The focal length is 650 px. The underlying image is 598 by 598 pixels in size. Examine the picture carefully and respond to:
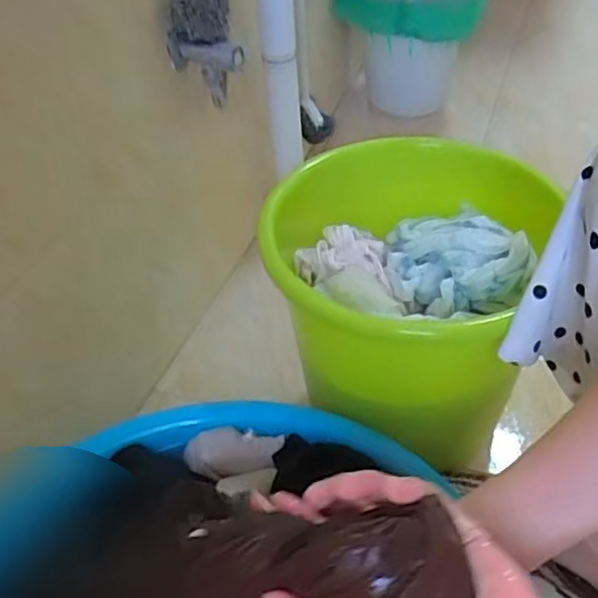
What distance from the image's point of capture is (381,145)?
746mm

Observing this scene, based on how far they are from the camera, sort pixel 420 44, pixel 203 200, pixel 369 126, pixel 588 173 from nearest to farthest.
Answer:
pixel 588 173 < pixel 203 200 < pixel 420 44 < pixel 369 126

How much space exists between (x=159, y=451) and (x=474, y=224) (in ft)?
1.300

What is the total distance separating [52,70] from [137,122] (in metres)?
0.128

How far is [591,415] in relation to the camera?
1.206 ft

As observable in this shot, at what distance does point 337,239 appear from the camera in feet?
2.410

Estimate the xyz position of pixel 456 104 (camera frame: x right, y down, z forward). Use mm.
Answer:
(354, -432, 1446)

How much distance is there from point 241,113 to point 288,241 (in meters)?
0.364

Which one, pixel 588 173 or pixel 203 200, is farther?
pixel 203 200

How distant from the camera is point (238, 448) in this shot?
622 millimetres

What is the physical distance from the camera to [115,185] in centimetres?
71.2

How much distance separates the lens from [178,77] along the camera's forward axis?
81.4 cm

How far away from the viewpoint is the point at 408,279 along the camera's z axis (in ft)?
2.241

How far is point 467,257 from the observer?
2.167 ft

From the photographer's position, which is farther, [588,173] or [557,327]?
[557,327]

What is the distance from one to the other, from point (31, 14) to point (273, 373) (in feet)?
1.651

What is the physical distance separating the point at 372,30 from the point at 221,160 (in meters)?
0.621

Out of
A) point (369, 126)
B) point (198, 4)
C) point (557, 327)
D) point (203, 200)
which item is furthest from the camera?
point (369, 126)

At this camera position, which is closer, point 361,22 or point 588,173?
point 588,173

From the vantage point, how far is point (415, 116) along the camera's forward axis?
141.0cm

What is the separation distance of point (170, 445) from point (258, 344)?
30.5 centimetres

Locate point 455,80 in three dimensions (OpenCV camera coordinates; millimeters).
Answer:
(333, -459, 1374)

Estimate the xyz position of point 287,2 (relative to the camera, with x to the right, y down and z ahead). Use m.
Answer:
(-0.016, -0.518, 1.183)
